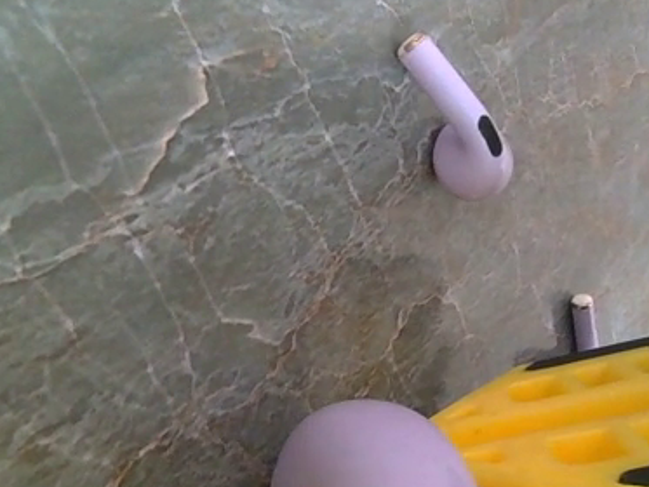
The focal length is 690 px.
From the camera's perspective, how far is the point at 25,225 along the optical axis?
78 mm

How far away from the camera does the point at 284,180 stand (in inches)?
4.07

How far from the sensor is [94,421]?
0.086m

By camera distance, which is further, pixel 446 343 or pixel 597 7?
pixel 597 7

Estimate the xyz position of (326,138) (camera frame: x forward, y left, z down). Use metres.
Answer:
(0.108, 0.000, -0.016)

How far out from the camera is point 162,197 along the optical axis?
3.51 inches

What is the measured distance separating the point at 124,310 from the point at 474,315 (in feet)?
0.271

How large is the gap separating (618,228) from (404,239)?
4.05 inches

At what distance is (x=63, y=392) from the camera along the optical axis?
0.082 metres

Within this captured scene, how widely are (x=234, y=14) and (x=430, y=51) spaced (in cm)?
3.5

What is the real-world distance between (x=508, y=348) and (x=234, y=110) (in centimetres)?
9.5

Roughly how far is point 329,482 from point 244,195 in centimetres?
4.1

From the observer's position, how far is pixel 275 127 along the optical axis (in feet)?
0.331

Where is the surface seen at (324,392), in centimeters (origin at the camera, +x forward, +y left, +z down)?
(11.5, 0.0, 2.5)

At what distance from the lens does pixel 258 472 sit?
106 millimetres

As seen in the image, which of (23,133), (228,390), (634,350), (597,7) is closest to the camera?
(23,133)

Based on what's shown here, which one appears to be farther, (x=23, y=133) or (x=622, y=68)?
(x=622, y=68)

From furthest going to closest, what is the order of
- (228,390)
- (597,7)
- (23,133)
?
(597,7) > (228,390) > (23,133)

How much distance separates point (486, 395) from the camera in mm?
126

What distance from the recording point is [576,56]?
0.164 m

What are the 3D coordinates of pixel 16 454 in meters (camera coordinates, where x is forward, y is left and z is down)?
(0.079, 0.035, 0.024)

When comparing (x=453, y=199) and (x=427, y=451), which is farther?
(x=453, y=199)

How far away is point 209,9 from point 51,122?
2.6 centimetres
